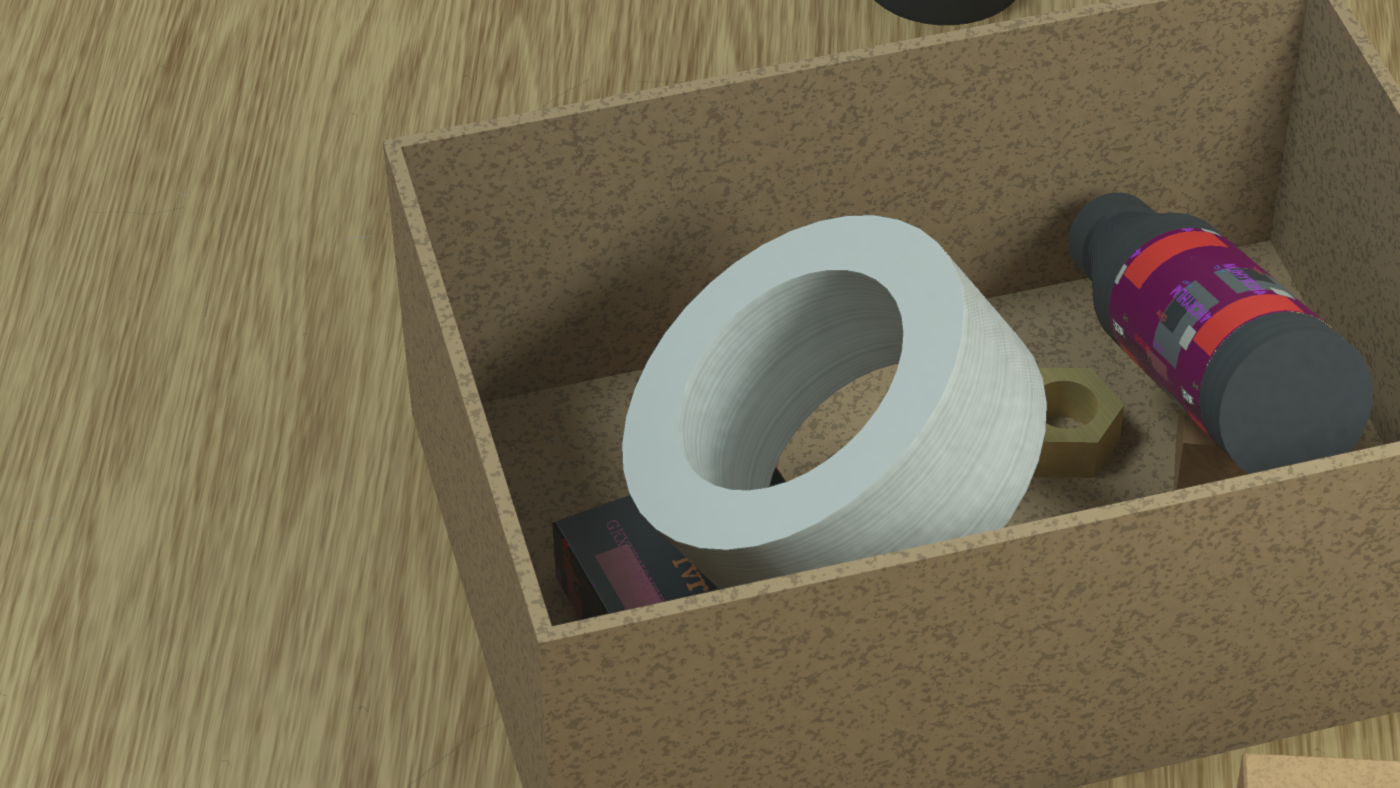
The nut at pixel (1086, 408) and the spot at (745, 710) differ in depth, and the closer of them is the spot at (745, 710).
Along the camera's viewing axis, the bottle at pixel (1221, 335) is 0.966 m out.
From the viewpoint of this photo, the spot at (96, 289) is 1.137 m away.
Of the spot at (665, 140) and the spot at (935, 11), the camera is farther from the spot at (935, 11).
